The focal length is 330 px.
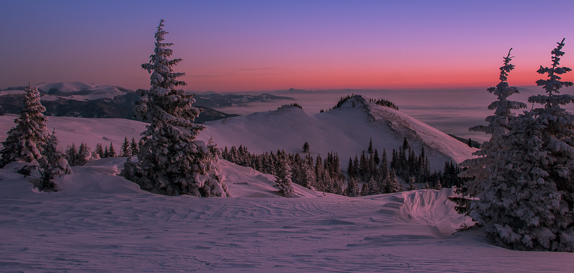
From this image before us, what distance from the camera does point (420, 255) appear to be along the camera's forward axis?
9.34 meters

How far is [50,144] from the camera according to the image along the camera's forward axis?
18.5 metres

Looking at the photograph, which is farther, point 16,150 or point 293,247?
point 16,150

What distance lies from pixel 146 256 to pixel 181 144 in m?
12.0

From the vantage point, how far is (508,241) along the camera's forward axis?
1145cm

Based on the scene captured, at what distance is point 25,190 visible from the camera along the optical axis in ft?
55.5

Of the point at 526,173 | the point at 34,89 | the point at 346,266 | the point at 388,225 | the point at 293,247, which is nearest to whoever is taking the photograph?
the point at 346,266

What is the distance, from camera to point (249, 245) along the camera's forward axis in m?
10.2

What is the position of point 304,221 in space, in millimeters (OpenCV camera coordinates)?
(806, 3816, 14847)

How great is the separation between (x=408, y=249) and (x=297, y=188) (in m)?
30.7

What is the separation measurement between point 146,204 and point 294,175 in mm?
45784

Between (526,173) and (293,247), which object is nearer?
(293,247)

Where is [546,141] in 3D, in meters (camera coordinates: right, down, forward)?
(10.02, 0.22, 12.23)

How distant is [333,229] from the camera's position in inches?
531

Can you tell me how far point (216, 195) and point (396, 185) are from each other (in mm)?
46353

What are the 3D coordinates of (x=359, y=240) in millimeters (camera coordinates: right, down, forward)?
(2551, 3645, 11596)

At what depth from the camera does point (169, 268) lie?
7579mm

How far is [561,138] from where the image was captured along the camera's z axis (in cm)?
1217

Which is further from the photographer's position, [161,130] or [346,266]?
[161,130]

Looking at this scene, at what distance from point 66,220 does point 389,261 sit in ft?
38.3

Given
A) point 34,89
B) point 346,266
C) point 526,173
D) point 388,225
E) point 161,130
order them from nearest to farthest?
point 346,266, point 526,173, point 388,225, point 161,130, point 34,89

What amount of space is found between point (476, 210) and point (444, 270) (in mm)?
6336

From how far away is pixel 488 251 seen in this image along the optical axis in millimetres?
10303
